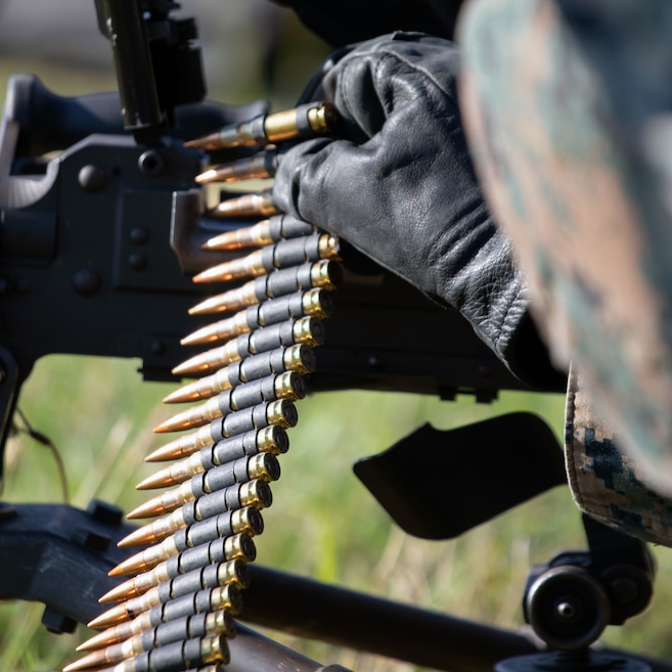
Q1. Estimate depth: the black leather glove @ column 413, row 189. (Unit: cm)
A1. That's 93.8 centimetres.

